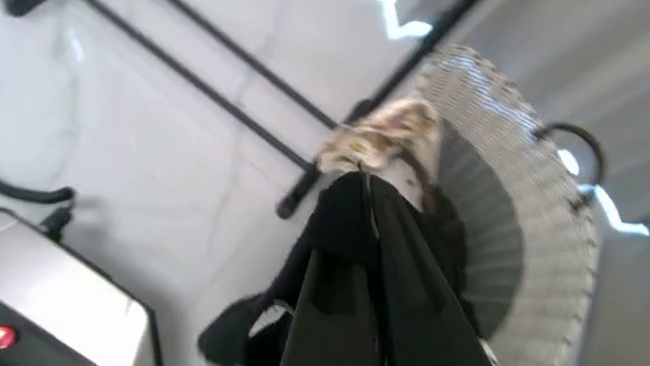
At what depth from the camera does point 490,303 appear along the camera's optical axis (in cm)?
76.2

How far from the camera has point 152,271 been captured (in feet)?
2.666

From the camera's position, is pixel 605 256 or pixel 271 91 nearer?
pixel 271 91

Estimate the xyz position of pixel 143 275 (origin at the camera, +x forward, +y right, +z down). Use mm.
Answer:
(805, -360, 184)

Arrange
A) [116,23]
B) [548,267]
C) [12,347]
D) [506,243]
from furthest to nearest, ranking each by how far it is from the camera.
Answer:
1. [116,23]
2. [506,243]
3. [548,267]
4. [12,347]

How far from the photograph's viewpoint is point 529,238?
74.7 centimetres

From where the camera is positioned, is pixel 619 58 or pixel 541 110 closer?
pixel 619 58

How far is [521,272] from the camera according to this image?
0.738 metres

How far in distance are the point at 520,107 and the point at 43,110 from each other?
2.997 feet

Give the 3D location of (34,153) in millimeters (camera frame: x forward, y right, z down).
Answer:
(799, -569, -57)

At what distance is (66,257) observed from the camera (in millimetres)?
545

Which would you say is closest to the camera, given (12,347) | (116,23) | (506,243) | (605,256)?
(12,347)

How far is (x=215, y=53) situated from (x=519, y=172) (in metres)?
0.742

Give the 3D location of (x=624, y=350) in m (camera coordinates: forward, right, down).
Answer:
(1.069, 0.810, 0.451)

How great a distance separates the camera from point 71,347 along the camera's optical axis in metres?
0.517

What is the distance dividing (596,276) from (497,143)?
0.836m

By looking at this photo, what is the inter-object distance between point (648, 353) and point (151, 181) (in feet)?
4.238

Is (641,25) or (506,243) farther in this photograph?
(641,25)

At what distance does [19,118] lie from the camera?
2.650 ft

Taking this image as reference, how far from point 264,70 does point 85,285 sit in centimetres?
68.2

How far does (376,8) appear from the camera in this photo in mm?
1272

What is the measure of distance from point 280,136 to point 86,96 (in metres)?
0.425

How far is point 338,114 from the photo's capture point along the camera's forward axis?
1096 mm
